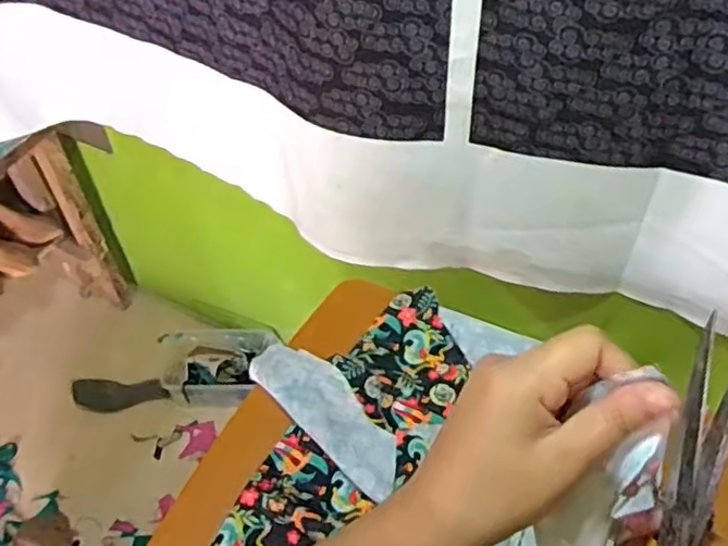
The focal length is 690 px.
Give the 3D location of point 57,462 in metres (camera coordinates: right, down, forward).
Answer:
(-0.639, 0.395, 1.424)

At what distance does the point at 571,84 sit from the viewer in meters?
0.720

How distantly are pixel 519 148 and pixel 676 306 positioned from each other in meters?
0.313

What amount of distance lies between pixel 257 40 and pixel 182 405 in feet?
2.936

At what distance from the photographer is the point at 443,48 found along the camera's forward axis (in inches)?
29.17

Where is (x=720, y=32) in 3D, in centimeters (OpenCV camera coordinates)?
(32.8, -22.2, 64.7)

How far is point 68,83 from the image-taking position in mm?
1368

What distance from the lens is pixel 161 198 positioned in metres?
1.469

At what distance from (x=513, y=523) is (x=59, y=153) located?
50.38 inches

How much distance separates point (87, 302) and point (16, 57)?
682 millimetres

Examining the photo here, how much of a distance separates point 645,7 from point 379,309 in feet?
1.403

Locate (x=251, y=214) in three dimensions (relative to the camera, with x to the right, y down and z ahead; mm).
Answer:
(-243, -126, 1490)

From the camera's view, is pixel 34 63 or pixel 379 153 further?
pixel 34 63

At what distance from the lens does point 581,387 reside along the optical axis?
0.287 metres

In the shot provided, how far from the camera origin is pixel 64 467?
4.653 ft

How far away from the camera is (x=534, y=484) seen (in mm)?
270

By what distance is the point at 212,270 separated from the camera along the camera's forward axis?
1545 millimetres

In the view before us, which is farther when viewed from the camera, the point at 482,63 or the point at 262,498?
the point at 482,63

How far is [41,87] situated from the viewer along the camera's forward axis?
1325 millimetres

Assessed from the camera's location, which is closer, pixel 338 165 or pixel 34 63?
pixel 338 165

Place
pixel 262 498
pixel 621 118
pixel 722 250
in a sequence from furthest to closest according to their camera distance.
pixel 722 250
pixel 621 118
pixel 262 498

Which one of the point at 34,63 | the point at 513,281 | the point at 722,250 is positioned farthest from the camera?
the point at 34,63

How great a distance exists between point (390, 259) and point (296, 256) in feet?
1.757
